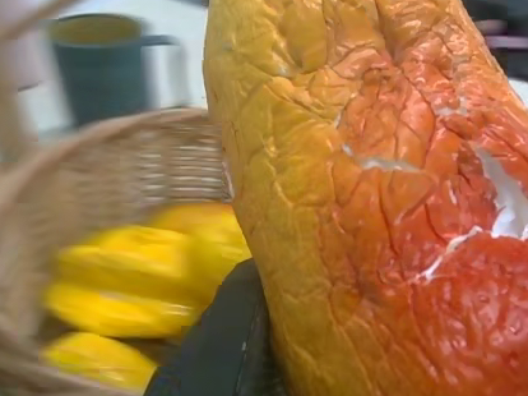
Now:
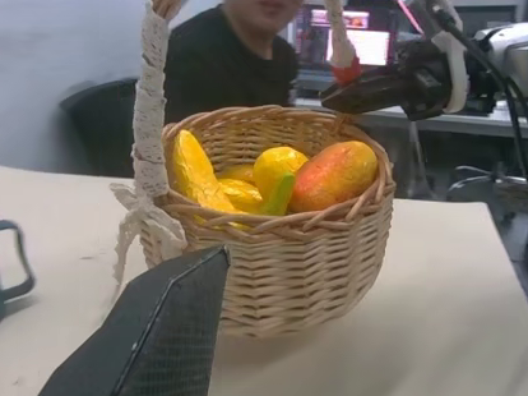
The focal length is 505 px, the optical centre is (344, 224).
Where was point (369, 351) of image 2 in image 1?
out of view
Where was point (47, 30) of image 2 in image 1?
out of view
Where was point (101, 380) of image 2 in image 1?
on the gripper
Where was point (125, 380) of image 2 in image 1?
on the gripper
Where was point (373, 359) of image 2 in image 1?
out of view
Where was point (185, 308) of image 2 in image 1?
on the gripper
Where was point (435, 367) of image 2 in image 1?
out of view
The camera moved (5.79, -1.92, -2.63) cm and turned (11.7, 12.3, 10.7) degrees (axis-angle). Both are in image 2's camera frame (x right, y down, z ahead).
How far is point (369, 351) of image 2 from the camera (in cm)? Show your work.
Match in image 1: out of view, so can't triangulate
Estimated depth: about 39.9 cm
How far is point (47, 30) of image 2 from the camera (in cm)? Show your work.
Match in image 1: out of view, so can't triangulate
Estimated depth: about 80.9 cm
